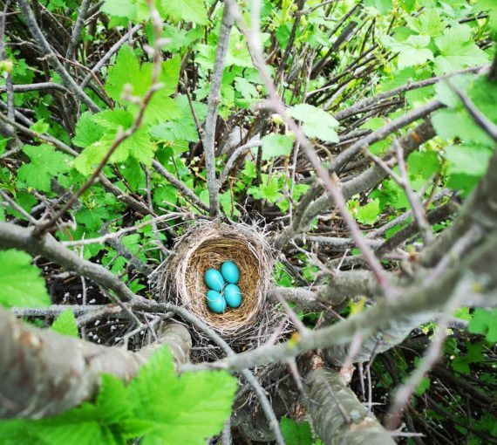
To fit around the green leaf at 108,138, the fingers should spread 6 cm.
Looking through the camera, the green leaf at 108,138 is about 48 cm away.
